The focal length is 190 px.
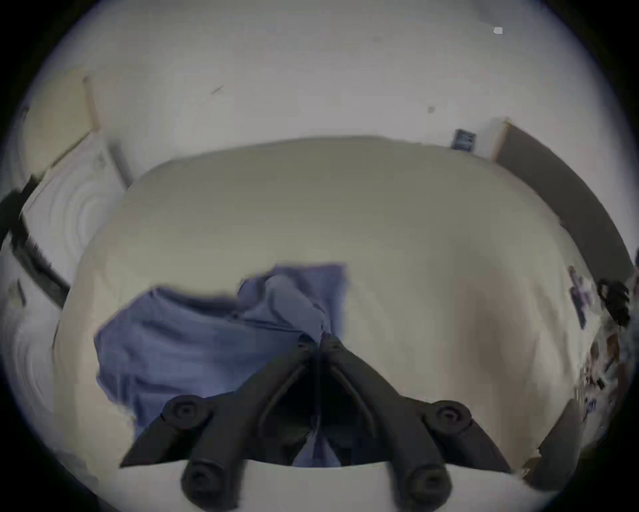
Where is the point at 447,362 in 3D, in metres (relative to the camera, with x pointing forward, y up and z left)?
(0.190, -0.142, -0.171)

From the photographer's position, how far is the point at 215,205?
0.39 metres

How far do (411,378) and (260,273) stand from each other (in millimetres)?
252

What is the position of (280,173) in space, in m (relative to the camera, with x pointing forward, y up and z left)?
(0.478, 0.229, 0.109)

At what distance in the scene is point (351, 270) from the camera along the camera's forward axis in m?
0.28

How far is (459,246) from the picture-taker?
0.31 metres

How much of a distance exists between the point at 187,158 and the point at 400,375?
106.9 cm

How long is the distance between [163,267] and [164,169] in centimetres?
67.8

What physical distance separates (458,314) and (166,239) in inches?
22.24

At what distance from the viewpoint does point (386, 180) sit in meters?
0.46

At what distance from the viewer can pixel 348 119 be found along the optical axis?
68.8cm

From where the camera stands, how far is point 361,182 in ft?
1.46

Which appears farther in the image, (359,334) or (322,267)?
(322,267)

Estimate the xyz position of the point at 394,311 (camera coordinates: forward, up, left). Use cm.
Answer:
(23.9, -7.4, -10.2)

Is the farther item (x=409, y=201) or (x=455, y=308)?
(x=409, y=201)

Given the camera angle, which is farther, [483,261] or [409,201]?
[409,201]

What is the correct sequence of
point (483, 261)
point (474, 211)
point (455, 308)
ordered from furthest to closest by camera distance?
point (474, 211) → point (483, 261) → point (455, 308)

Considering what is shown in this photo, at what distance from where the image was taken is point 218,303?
0.764 ft

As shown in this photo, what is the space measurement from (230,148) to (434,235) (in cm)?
85.5

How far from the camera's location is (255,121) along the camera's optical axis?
2.097 feet

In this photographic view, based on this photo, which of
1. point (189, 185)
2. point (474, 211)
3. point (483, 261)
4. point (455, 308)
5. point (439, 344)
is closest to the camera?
point (439, 344)

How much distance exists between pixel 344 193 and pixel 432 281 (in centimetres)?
26.2

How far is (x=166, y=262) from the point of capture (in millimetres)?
282
